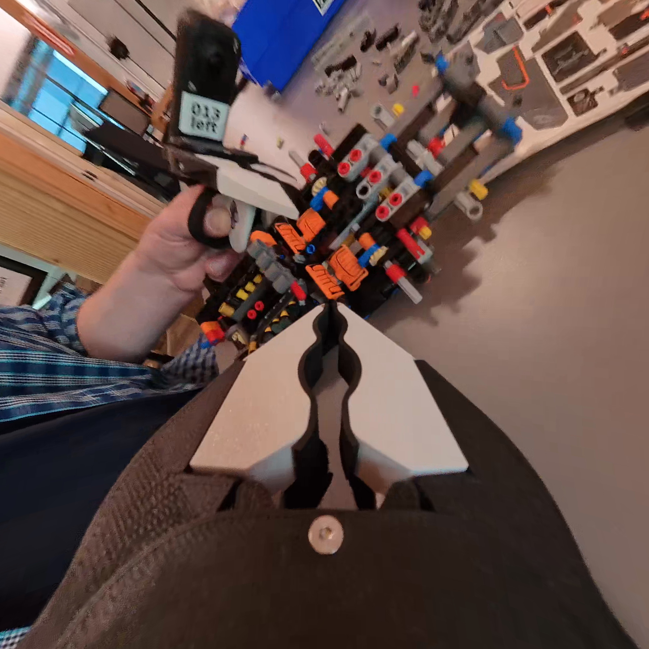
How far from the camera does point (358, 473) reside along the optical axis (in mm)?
74

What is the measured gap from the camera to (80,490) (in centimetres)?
21.5

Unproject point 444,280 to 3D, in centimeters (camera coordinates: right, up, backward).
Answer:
(6.6, 2.4, -15.9)

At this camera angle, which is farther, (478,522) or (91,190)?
(91,190)

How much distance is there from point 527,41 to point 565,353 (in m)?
0.193

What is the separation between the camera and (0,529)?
7.12 inches

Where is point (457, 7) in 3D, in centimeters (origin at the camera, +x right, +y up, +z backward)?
(11.1, 26.4, -24.9)

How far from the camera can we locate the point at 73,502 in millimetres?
207

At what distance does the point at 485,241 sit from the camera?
152 mm

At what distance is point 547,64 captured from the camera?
0.160m

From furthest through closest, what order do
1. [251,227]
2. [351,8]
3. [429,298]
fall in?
1. [351,8]
2. [251,227]
3. [429,298]

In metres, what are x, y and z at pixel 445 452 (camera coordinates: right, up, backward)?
(0.028, -0.029, -0.066)

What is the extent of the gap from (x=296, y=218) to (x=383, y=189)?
61 mm

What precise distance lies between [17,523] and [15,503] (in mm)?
13

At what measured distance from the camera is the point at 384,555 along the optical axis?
4.6 centimetres

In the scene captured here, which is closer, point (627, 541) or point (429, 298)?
point (627, 541)

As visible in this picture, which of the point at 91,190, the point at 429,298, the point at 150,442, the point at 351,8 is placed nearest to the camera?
the point at 150,442

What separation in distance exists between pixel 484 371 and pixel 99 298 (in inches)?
15.12

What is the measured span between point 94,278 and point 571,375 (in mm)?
951

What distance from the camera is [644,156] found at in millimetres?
118

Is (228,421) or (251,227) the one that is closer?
(228,421)

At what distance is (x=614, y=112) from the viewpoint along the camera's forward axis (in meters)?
0.132

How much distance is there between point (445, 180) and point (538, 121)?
0.212ft
